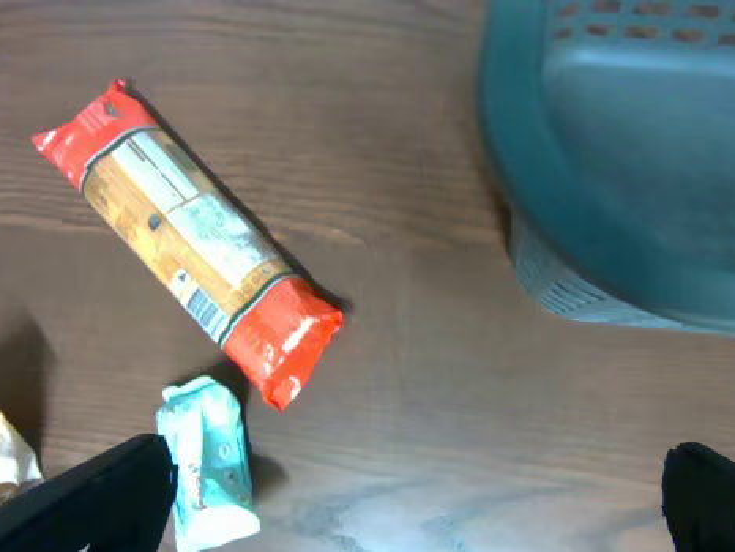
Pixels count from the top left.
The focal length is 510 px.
Input: A crop window starts centred on the image; to bring it closer to the red-ended packet seen at (251, 302), should it slide left or right?
Output: left
Input: Suppose the red-ended packet seen at (251, 302) and a cup placed at the exact middle of the image trade positions. Which way does the red-ended packet seen at (251, 302) travel, right or left?
Output: right
